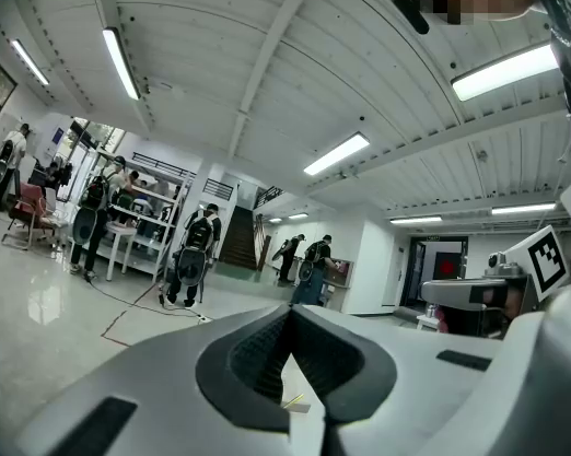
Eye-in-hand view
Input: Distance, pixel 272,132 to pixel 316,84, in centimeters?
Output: about 115.5 cm
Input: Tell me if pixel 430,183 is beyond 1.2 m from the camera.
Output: yes
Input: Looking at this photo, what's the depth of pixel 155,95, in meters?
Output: about 1.871 m
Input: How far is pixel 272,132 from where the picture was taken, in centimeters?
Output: about 247.1 cm
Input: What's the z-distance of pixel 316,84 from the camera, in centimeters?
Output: about 145.5 cm
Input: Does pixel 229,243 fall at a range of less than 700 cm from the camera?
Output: yes
